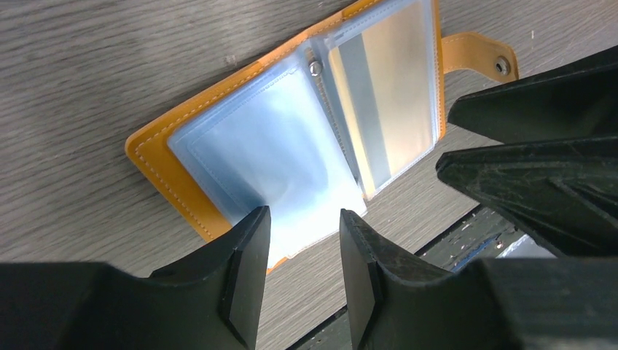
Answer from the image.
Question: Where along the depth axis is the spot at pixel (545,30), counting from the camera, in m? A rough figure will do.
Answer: Somewhere near 0.23 m.

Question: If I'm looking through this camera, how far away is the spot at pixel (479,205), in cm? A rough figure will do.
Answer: I'd estimate 31 cm.

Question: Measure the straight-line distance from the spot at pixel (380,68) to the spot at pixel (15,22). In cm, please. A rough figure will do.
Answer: It comes to 13 cm.

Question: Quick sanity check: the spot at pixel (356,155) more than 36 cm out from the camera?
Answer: No

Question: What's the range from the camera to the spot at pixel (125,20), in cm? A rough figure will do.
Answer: About 10 cm.

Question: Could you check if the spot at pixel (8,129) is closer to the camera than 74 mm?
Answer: No

